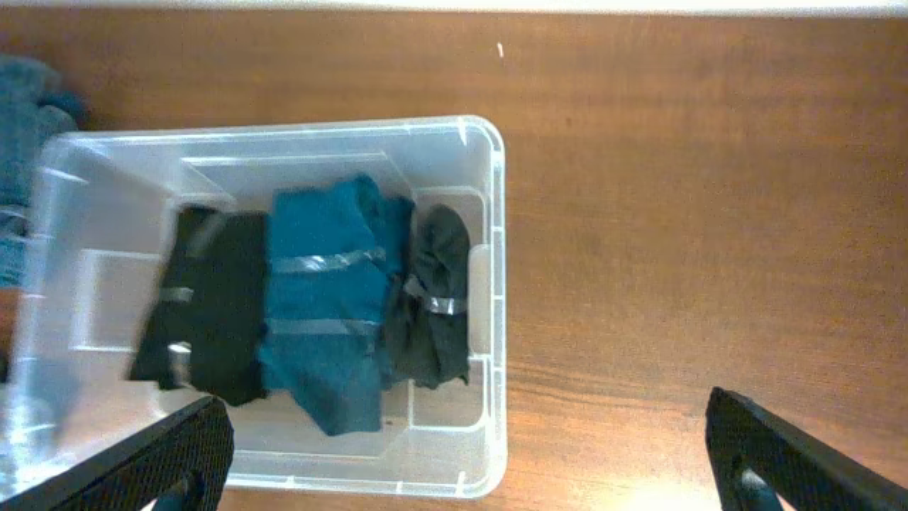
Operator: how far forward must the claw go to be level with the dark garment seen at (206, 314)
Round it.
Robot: Something like 29 cm.
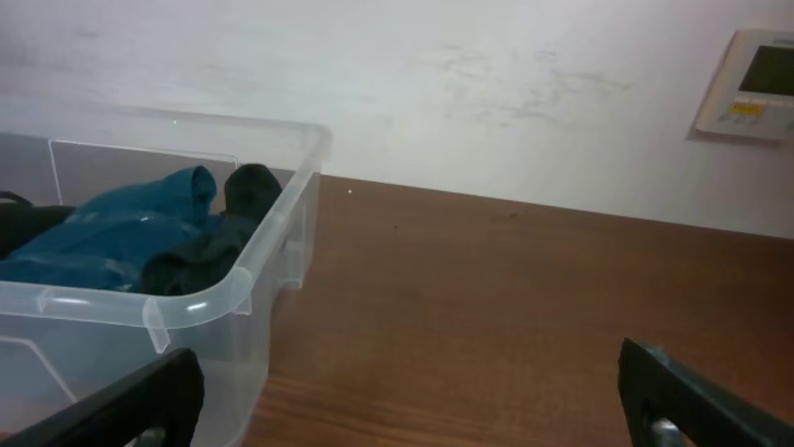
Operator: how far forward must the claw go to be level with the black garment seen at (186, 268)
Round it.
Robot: Something like 14 cm.
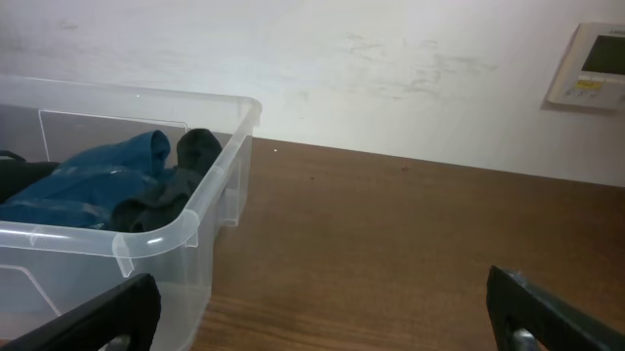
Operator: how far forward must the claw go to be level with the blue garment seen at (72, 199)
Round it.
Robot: Something like 19 cm.
